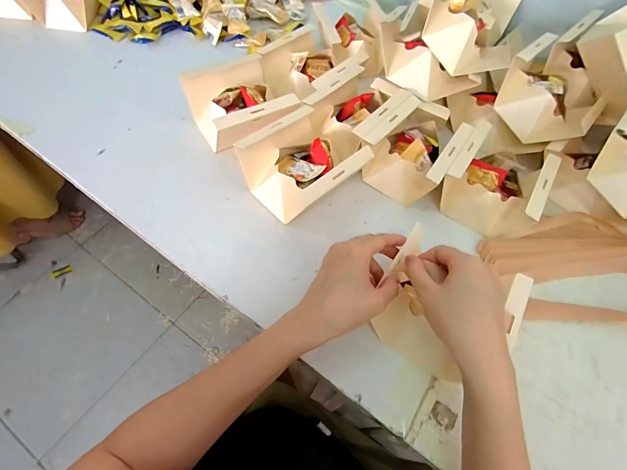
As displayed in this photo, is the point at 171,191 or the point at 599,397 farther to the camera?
the point at 171,191

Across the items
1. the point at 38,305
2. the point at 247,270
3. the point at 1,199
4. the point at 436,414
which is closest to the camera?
the point at 436,414

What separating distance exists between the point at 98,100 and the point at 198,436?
0.516m

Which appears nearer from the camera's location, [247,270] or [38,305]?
[247,270]

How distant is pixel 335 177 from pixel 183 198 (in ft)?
0.708

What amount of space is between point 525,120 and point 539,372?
346 millimetres

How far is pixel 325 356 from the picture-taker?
37.9 cm

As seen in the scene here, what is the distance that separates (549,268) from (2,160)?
125.0 centimetres

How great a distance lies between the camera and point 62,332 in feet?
3.528

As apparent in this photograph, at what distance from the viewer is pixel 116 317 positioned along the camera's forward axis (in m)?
1.102

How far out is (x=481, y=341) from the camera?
27.3 cm

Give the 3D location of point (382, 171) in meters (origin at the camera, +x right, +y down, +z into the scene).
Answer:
(0.096, -0.088, 0.482)

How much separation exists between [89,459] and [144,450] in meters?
0.043

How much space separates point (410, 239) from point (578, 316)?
9.34 inches

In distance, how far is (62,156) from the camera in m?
0.488

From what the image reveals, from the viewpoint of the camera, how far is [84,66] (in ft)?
1.907

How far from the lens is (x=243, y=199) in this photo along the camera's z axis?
0.479 m

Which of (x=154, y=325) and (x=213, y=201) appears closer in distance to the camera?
(x=213, y=201)

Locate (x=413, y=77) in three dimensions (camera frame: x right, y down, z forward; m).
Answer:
(0.148, -0.232, 0.511)

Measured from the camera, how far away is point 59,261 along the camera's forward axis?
1.130 m

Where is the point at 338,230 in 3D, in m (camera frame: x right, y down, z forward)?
(0.034, -0.006, 0.469)

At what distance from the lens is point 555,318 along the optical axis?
42.0 centimetres

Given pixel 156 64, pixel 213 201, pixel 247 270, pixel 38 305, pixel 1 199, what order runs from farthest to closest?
pixel 38 305 → pixel 1 199 → pixel 156 64 → pixel 213 201 → pixel 247 270
